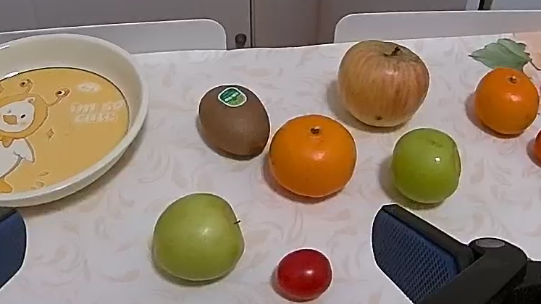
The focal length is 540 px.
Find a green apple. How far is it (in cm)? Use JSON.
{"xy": [196, 242], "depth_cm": 30.8}
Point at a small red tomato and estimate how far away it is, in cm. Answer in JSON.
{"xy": [305, 271], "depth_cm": 30.4}
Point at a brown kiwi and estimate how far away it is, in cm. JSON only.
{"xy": [232, 118], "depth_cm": 40.0}
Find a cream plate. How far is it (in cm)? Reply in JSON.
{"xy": [23, 124], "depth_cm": 44.5}
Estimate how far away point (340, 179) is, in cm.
35.8
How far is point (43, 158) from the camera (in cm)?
41.3
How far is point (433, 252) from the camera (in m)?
0.11
